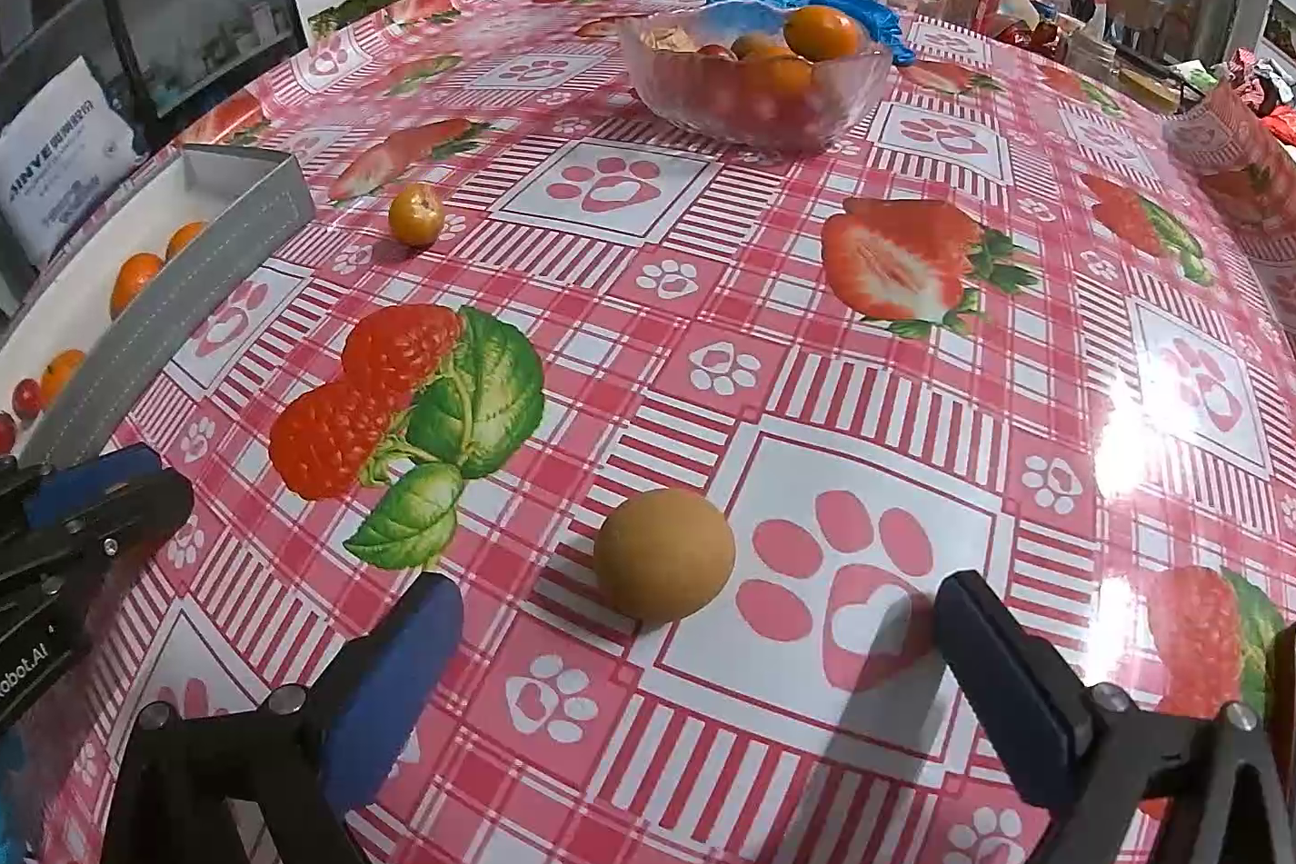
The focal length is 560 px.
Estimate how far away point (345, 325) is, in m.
0.167
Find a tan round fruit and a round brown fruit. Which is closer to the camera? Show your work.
Tan round fruit: at (666, 548), depth ≈ 9.7 cm
Round brown fruit: at (818, 32), depth ≈ 21.8 cm
Compare the depths: 9.7 < 21.8
Closer to the camera: tan round fruit
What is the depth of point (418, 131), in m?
0.261
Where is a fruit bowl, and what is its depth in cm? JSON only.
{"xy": [778, 105], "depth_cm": 19.7}
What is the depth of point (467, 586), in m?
0.116
